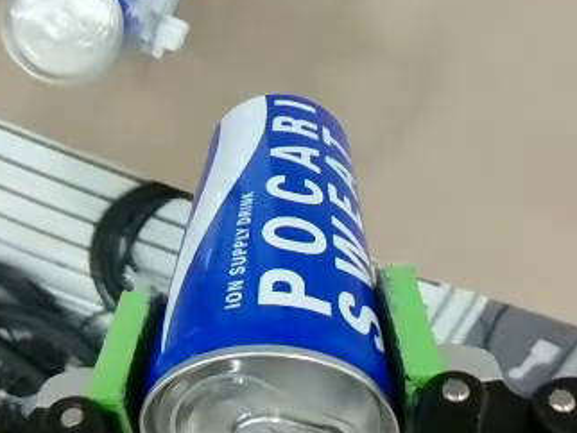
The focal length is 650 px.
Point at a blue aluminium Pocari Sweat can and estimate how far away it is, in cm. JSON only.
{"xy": [269, 419], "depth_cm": 10.8}
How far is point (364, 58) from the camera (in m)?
0.412
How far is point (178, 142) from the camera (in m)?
0.420
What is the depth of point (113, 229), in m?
0.581
